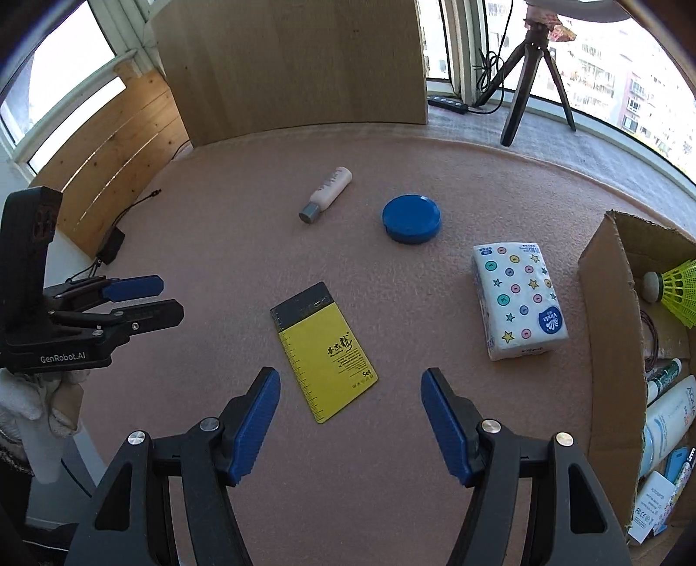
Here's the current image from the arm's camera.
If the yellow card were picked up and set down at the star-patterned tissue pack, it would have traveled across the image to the right.
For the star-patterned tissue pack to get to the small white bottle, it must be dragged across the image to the left.
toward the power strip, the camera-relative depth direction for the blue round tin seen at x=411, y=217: farther
